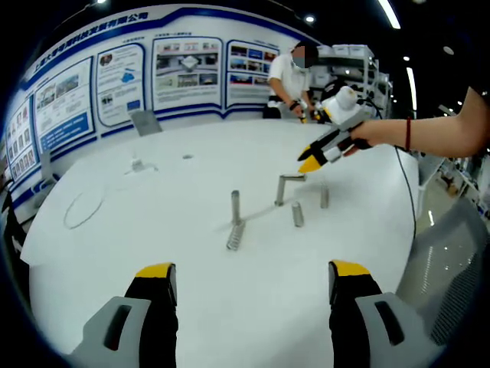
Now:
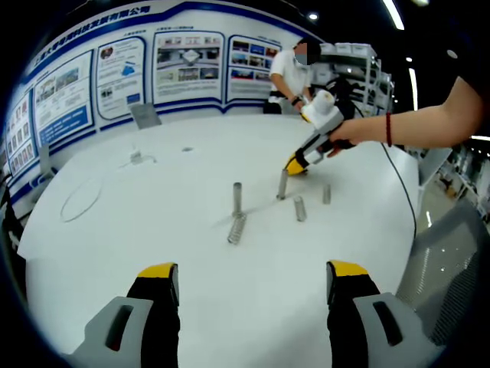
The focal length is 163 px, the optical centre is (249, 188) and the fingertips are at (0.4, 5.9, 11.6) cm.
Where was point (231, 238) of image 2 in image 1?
[230, 244]
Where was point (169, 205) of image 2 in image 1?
[170, 213]
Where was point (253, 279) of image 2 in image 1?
[252, 283]
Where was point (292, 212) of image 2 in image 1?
[290, 218]
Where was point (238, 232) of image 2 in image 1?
[237, 239]
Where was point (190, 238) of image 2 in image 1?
[190, 245]
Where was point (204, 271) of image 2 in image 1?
[204, 276]
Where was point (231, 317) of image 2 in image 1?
[230, 320]
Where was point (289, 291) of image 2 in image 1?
[288, 294]
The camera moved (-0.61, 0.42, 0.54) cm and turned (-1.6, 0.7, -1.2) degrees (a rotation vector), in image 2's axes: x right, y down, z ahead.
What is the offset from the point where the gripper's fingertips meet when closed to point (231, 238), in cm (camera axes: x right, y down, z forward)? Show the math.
Match in image 1: (230, 244)
Lens distortion: small
Without the rotation = (230, 244) rotated by (1.6, -0.7, 1.2) degrees = (227, 239)
Disparity in x = 227 - 231 = -4 px, too small to triangulate
Depth ≈ 20.8 cm
Right of the camera ≈ -2.4 cm
Down from the camera ≈ 6.6 cm
From the fingertips = (right, down, depth) - fingertips = (-2.4, 6.6, 20.8) - (0.4, 5.9, 11.6) = (-2.8, 0.7, 9.2) cm
Between the fingers? no
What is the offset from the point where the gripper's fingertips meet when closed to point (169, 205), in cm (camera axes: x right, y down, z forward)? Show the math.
Match in image 1: (170, 213)
Lens distortion: small
Without the rotation = (170, 213) rotated by (1.6, -0.7, 1.2) degrees = (167, 207)
Disparity in x = 167 - 169 = -2 px, too small to triangulate
Depth ≈ 26.2 cm
Right of the camera ≈ -14.2 cm
Down from the camera ≈ 3.1 cm
From the fingertips = (right, down, depth) - fingertips = (-14.2, 3.1, 26.2) - (0.4, 5.9, 11.6) = (-14.6, -2.8, 14.6) cm
Between the fingers? no
